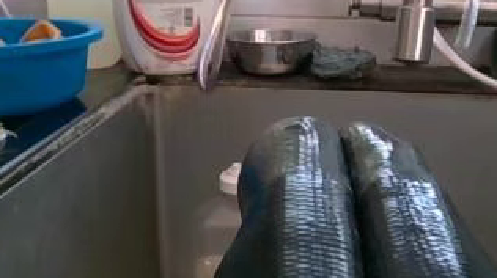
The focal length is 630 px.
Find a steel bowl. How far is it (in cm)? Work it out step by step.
Pixel: (263, 52)
Edges: (230, 52), (312, 52)
Apparent size = 312 − 230 = 82 px
True size ≈ 7.6 cm
Depth = focal length × true size / apparent size = 630 × 7.6 / 82 = 58.4 cm
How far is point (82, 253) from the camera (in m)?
0.43
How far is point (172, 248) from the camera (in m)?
0.61
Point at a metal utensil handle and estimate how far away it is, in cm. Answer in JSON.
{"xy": [211, 58], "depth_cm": 57.0}
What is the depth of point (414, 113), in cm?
56.6
